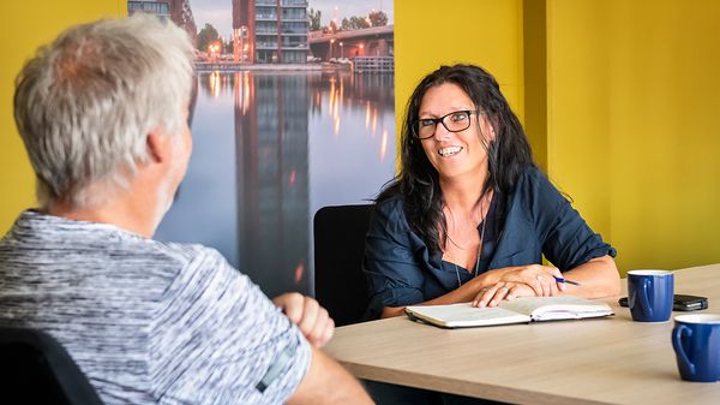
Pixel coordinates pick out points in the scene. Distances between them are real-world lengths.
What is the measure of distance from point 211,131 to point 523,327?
231 cm

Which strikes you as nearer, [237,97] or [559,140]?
[237,97]

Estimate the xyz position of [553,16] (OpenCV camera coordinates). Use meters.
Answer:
(0.91, -0.88, 5.14)

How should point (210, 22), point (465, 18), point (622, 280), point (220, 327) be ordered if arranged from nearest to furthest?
point (220, 327)
point (622, 280)
point (210, 22)
point (465, 18)

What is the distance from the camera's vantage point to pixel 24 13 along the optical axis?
3648 mm

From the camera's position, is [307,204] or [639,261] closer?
[307,204]

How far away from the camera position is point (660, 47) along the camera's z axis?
18.3 ft

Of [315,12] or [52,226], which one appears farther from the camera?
[315,12]

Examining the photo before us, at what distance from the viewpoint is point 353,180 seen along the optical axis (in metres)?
4.67

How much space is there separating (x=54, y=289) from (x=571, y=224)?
69.5 inches

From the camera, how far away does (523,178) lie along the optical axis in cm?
290

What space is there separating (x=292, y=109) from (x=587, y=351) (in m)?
2.76

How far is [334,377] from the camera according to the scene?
4.92 ft

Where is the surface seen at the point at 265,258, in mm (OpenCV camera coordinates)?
(-378, 227, 4383)

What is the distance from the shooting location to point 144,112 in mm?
1370

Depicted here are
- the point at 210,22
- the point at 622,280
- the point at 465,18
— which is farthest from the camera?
the point at 465,18

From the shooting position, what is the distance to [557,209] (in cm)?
286

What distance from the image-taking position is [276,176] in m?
4.43

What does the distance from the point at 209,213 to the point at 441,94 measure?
5.13 feet

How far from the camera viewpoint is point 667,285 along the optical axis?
2209 millimetres

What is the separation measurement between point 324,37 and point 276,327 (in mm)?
3321

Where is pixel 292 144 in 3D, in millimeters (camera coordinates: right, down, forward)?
(-279, -237, 4496)

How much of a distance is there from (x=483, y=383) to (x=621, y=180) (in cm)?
399
